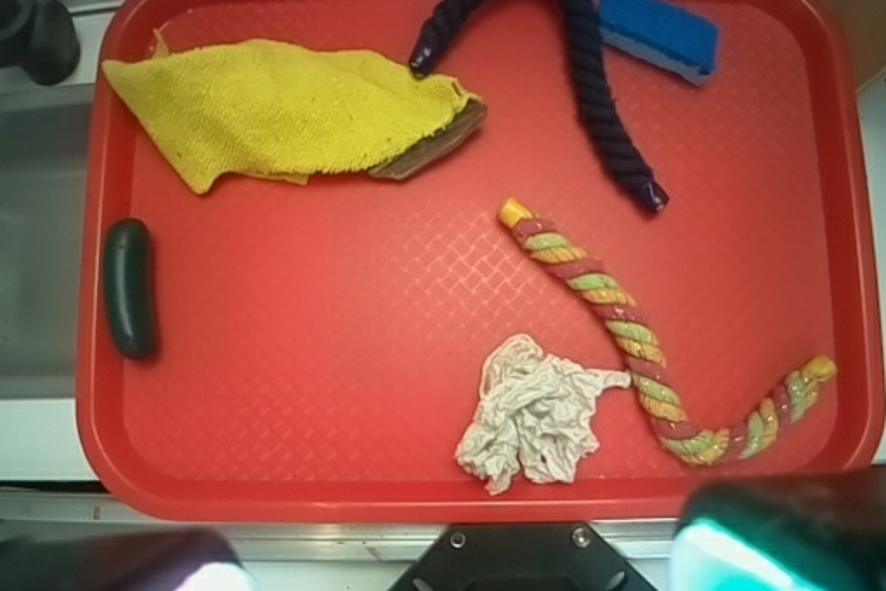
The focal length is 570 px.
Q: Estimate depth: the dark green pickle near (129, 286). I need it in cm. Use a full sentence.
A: The dark green pickle near (129, 286) lies at roughly 26.6 cm from the camera.
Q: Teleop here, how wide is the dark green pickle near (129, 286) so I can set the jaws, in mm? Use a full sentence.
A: The physical width of the dark green pickle near (129, 286) comes out to 21 mm.
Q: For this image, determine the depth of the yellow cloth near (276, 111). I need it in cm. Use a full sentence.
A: The range from the camera to the yellow cloth near (276, 111) is 26.6 cm.
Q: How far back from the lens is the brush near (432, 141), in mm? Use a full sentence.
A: The distance between the lens and the brush near (432, 141) is 278 mm.
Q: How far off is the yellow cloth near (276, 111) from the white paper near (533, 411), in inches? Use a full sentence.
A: The segment joining the white paper near (533, 411) and the yellow cloth near (276, 111) has a length of 7.3 in.
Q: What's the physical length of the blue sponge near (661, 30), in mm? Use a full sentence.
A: Along its longest axis, the blue sponge near (661, 30) measures 69 mm.
